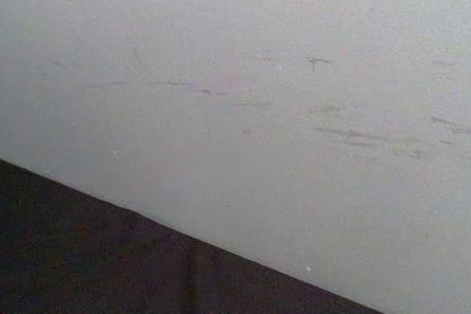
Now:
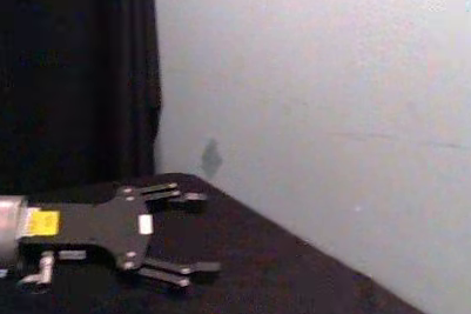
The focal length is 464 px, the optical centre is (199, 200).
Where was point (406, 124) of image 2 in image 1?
[136, 69]
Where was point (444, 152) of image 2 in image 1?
[165, 89]
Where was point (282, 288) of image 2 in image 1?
[52, 233]
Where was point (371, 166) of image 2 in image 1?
[118, 111]
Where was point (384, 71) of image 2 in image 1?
[112, 23]
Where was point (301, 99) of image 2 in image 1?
[53, 57]
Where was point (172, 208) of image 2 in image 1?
out of view
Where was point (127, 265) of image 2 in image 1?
out of view
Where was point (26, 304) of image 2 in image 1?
out of view
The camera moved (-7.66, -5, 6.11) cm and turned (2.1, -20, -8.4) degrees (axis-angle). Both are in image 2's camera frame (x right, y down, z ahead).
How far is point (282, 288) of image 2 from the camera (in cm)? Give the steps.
In image 1: (52, 233)
Lens distortion: small
Without the rotation = (52, 233) rotated by (-2.1, 20, 8.4) degrees = (214, 239)
Parallax in x = 214 - 282 = -68 px
Pixels from centre = 214 - 199 = 15 px
Depth = (focal length × move right - pixels from centre × move ahead) / parallax = (464 × (-7.66) - 15 × 6.11) / (-68) = (-3554.24 - 91.65) / (-68) = -3645.89 / (-68) = 53.6 cm
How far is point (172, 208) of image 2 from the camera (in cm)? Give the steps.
In image 1: out of view, so can't triangulate
Estimated depth ≈ 40.5 cm
